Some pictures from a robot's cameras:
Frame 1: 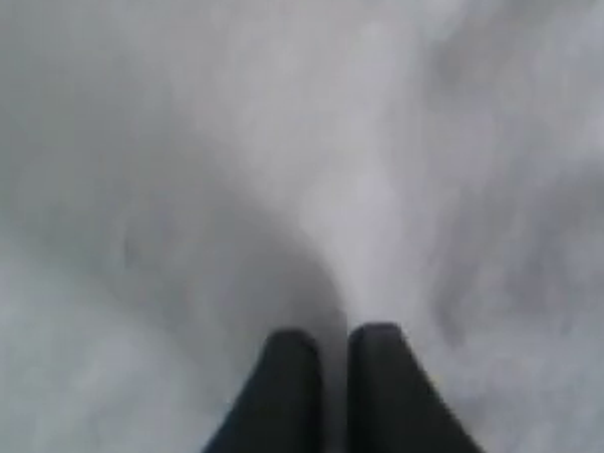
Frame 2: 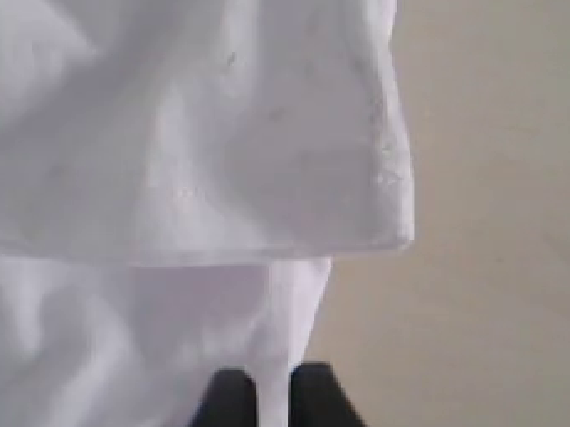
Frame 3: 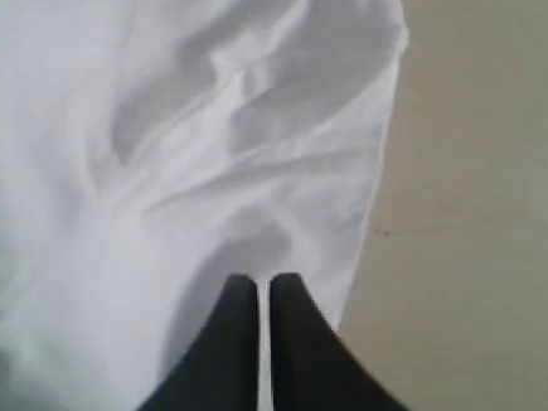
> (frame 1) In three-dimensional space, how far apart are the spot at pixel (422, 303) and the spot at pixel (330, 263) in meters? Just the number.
0.013
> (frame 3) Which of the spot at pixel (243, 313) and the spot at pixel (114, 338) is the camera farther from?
spot at pixel (114, 338)
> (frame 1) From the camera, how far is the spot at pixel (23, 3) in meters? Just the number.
0.128
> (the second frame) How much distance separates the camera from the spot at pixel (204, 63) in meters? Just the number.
0.204
